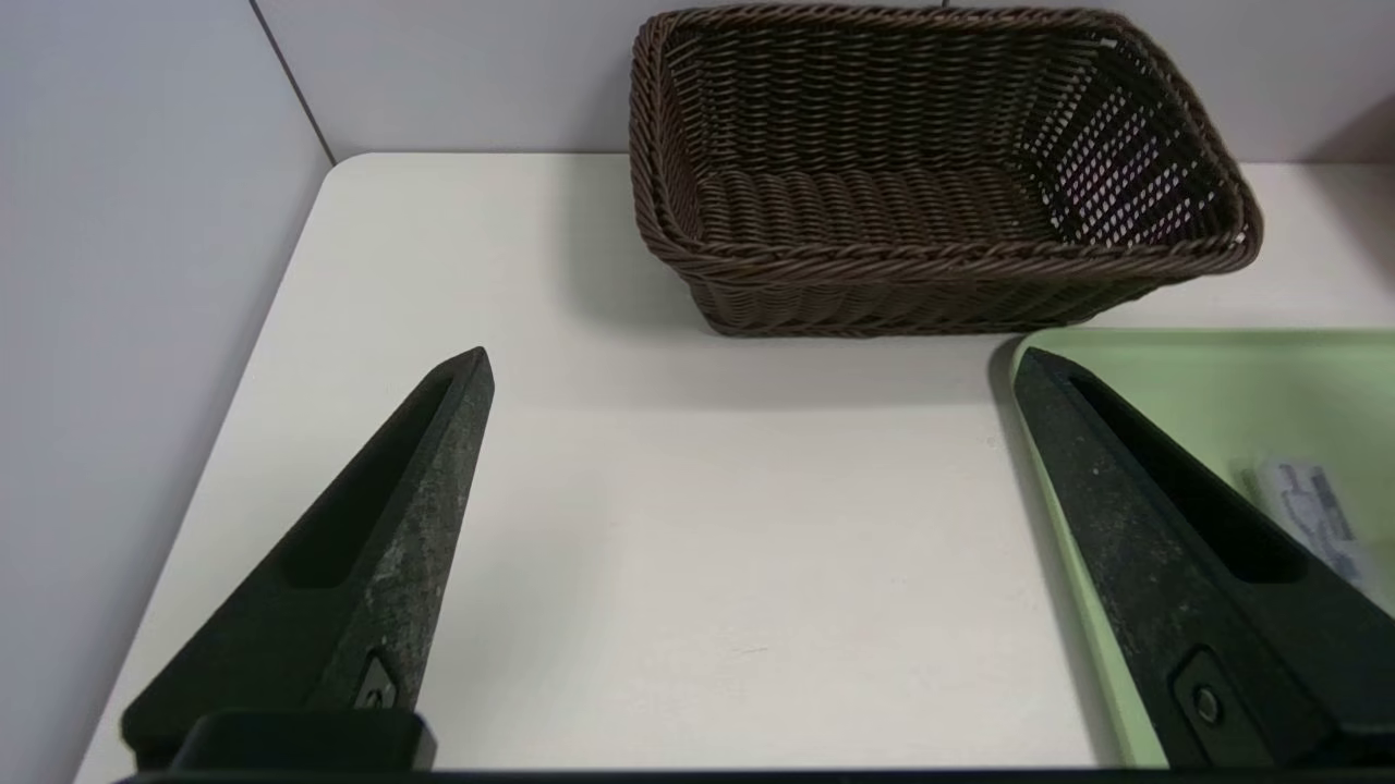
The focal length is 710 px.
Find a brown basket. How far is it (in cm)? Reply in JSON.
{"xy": [942, 170], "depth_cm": 47.6}
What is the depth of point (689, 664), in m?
0.309
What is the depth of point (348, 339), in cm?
40.4
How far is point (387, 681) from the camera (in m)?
0.078
